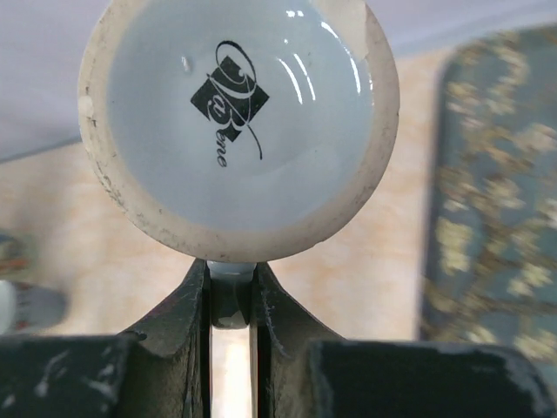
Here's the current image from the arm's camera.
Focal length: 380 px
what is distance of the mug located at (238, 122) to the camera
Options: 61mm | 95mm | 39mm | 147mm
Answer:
95mm
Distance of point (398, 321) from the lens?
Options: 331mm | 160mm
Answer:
331mm
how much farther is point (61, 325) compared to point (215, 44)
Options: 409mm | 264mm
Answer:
409mm
